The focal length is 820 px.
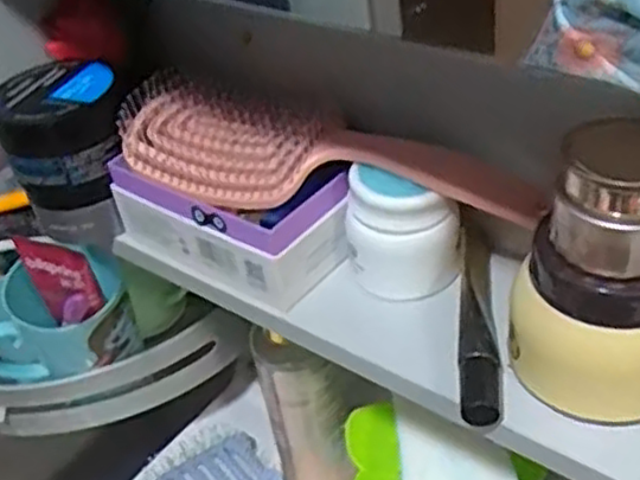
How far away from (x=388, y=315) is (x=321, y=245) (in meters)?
0.049

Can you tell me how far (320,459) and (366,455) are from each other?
0.100 meters

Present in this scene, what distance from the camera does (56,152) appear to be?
436 mm

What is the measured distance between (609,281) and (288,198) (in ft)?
0.523

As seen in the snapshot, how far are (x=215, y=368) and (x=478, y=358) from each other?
0.328 m

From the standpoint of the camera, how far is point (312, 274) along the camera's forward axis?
42.2cm

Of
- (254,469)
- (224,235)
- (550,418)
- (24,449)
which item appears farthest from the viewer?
(24,449)

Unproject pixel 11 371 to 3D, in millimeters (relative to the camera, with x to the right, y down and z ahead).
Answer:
(-225, 96, 603)

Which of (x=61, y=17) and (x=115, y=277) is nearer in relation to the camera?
(x=61, y=17)

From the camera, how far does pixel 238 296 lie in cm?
42.5

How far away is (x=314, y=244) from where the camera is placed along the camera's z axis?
41.1 centimetres

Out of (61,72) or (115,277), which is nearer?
(61,72)

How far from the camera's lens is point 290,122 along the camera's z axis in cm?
42.7

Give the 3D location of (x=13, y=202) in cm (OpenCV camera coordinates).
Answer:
(-22.2, -2.7, 60.0)

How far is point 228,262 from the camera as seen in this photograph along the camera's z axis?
414mm

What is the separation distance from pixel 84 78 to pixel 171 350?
23.5 cm

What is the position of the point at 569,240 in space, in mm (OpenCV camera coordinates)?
(96, 0, 316)

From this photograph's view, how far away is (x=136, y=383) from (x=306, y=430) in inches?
5.33

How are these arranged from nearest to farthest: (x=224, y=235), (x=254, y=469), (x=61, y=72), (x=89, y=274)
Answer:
(x=224, y=235) < (x=61, y=72) < (x=89, y=274) < (x=254, y=469)

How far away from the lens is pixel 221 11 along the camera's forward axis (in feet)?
1.481

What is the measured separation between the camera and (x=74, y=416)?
613 mm

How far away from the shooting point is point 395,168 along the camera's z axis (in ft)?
1.291

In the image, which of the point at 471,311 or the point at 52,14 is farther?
the point at 52,14
